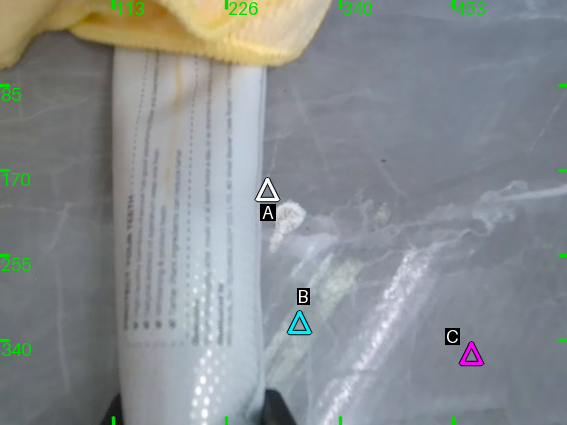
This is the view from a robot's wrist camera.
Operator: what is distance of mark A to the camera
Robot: 11.7 centimeters
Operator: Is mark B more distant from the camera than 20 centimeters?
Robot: no
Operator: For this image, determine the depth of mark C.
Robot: 12.4 centimeters
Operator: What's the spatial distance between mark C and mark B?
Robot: 4.5 centimeters
